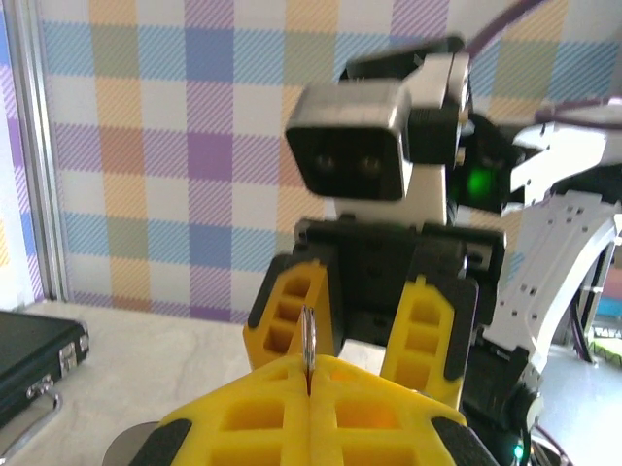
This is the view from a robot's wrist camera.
Depth-wise, the surface at (282, 368) or the surface at (291, 173): which comes first? The surface at (282, 368).
Can you tell if the surface at (165, 145) is closer to the camera than the surface at (361, 384)? No.
Let me know the depth of the surface at (37, 256). Measure in cm. 76.7 cm.
What's the distance from my viewpoint to the surface at (128, 75) (cm)? 68.8 cm.
